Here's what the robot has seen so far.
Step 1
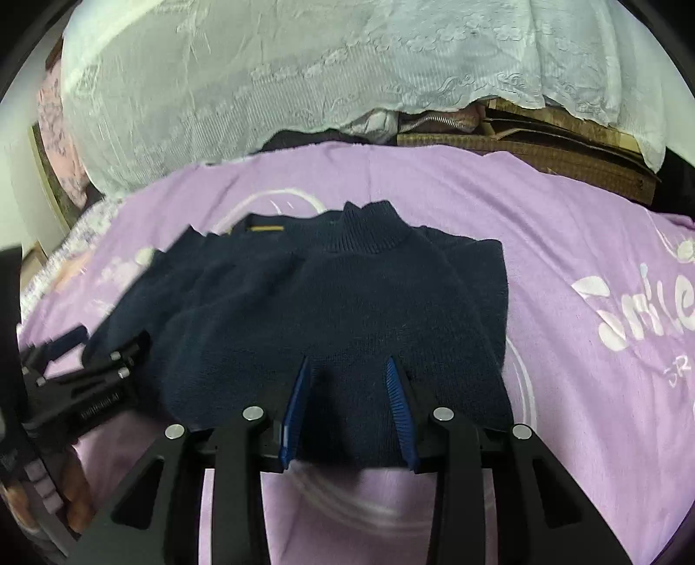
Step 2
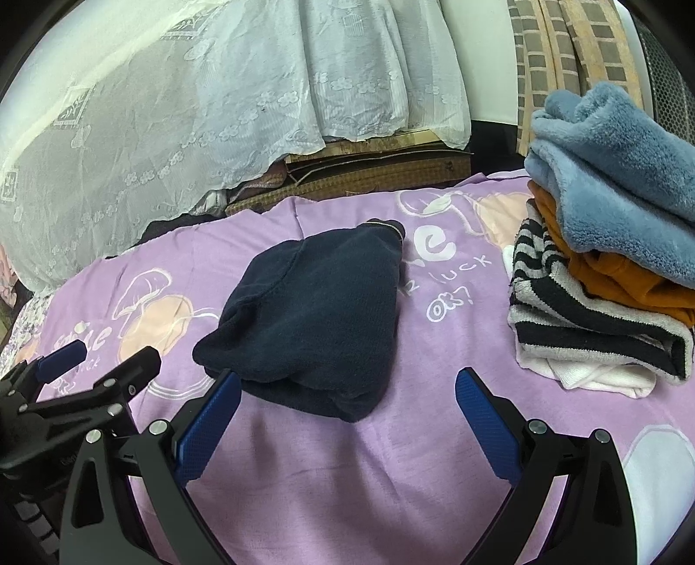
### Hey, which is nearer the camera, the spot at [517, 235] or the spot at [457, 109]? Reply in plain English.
I'd say the spot at [517, 235].

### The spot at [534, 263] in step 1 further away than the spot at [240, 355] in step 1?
Yes

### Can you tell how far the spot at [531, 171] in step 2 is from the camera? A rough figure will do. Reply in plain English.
Roughly 182 mm.

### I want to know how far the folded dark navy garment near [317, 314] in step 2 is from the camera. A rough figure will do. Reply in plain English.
Around 213 mm.

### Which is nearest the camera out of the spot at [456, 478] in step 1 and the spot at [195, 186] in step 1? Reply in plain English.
The spot at [456, 478] in step 1 sits closer.

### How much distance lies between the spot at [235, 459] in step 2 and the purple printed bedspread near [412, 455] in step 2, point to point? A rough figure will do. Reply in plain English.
They're about 132 mm apart.

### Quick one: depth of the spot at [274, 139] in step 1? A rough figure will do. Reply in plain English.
It's roughly 519 mm from the lens.

